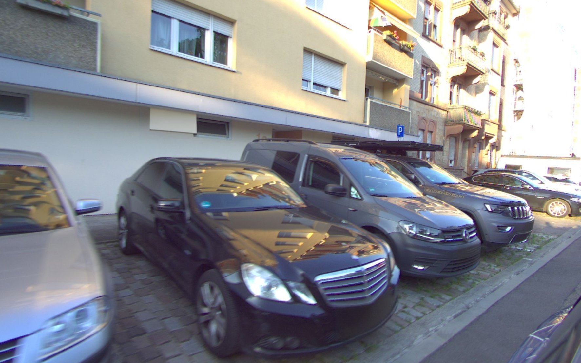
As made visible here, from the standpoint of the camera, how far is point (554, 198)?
12.5 meters

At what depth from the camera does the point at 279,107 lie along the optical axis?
415 inches

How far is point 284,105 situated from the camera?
10.7 m

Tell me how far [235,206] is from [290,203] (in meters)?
0.86

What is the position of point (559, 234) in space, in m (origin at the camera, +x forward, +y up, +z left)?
(8.57, -1.30, -6.85)

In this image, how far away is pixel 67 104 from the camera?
22.1 ft

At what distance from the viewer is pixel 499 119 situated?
23.8 m

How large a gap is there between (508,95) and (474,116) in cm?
1048

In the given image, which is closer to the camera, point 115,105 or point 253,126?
point 115,105

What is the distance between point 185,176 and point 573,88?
48.1 m

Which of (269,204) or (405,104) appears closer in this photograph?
(269,204)

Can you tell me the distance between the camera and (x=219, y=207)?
10.9ft

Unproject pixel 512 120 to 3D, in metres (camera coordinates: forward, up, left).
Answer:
(26.89, 4.77, -17.87)

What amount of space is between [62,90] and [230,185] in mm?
4070

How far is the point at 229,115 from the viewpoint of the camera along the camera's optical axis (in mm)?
8540

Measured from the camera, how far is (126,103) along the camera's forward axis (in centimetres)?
748

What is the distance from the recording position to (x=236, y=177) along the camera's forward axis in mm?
3988

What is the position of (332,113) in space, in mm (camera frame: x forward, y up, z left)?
(12421, 2494, -1583)

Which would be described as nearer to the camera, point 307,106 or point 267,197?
point 267,197

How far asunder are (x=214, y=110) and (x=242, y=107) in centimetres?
86

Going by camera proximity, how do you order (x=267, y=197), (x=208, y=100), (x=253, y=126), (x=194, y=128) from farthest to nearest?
(x=253, y=126)
(x=194, y=128)
(x=208, y=100)
(x=267, y=197)

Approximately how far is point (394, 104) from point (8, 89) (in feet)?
43.7

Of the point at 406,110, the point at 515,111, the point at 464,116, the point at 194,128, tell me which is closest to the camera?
the point at 194,128
